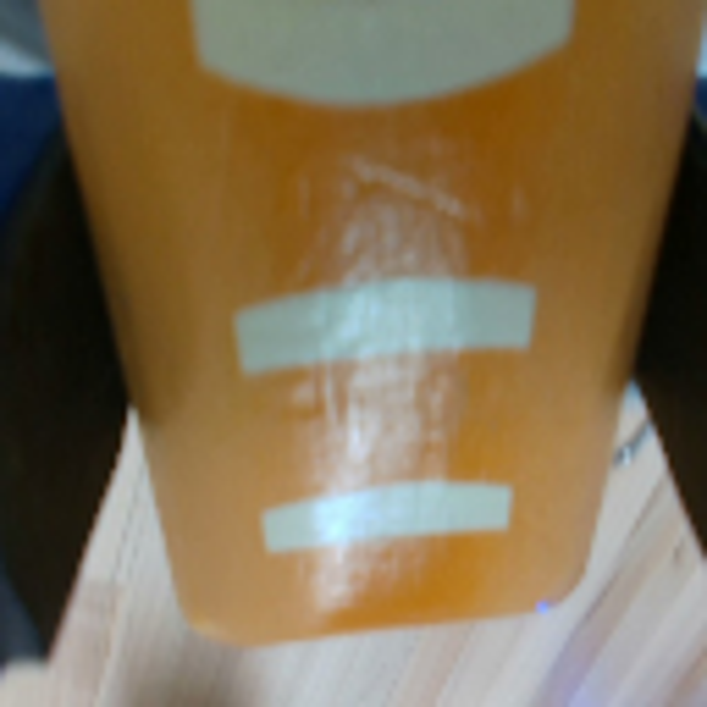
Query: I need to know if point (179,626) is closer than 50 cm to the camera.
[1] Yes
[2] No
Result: 1
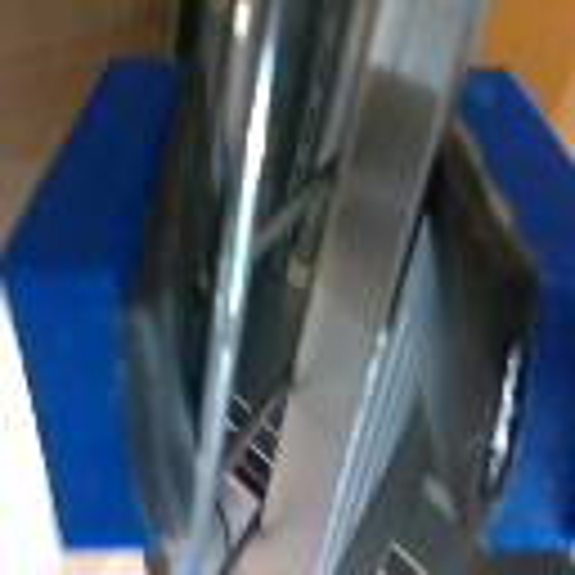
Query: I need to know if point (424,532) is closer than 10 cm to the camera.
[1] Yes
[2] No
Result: 2
